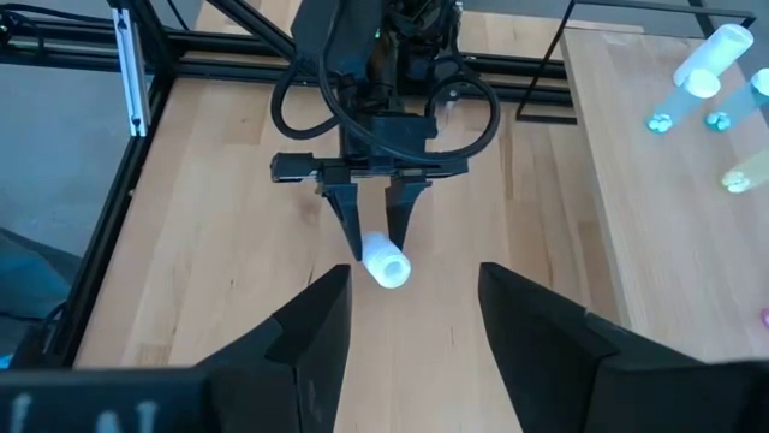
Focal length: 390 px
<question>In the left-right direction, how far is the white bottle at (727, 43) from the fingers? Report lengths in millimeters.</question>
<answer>315 to the right</answer>
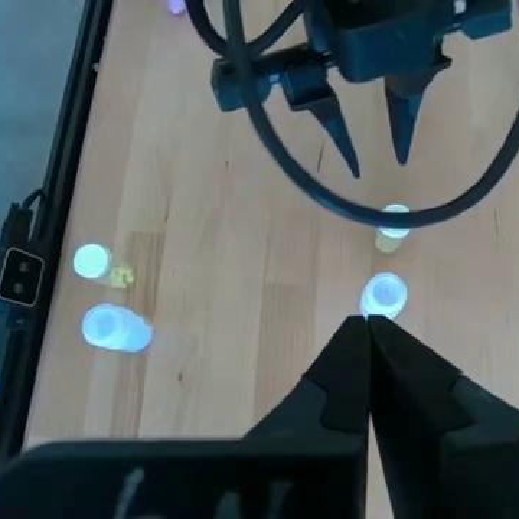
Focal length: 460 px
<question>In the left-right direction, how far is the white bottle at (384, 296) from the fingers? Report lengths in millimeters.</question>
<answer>32 to the right</answer>
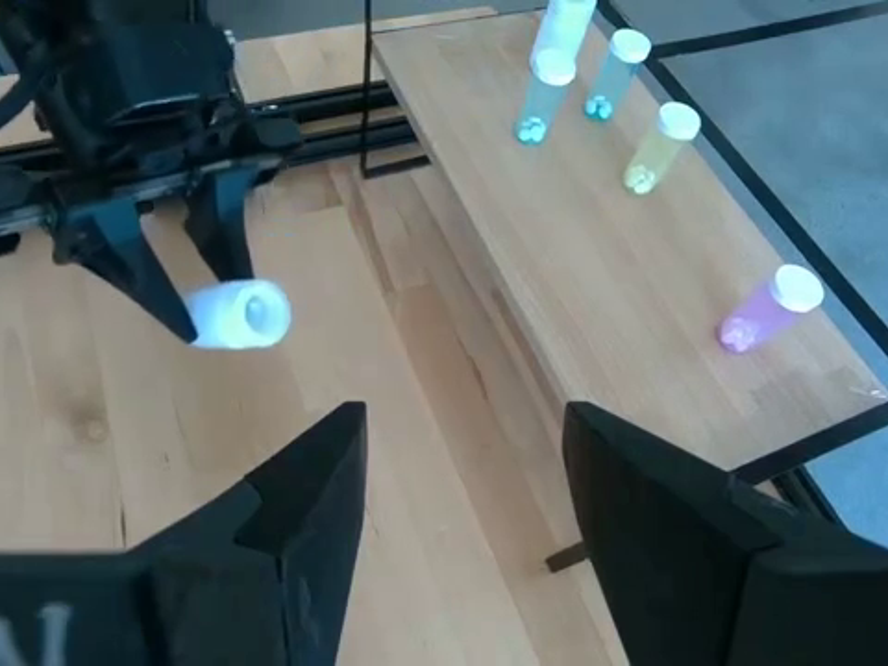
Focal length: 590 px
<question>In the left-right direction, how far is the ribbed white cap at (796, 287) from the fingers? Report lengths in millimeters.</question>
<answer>197 to the right</answer>
